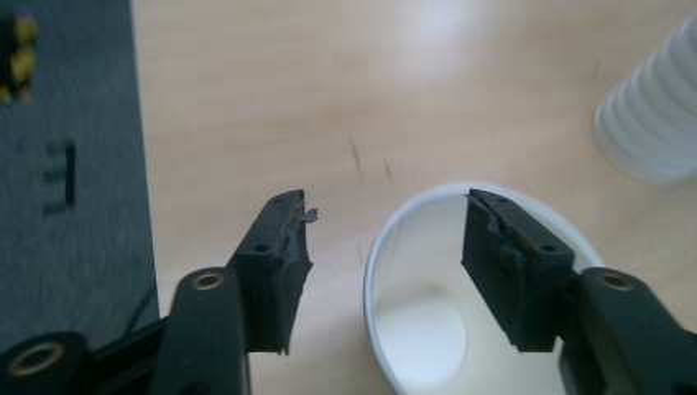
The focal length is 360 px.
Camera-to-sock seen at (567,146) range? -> sock not visible
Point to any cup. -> (426,328)
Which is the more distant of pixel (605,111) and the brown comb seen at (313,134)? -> no brown comb in this image
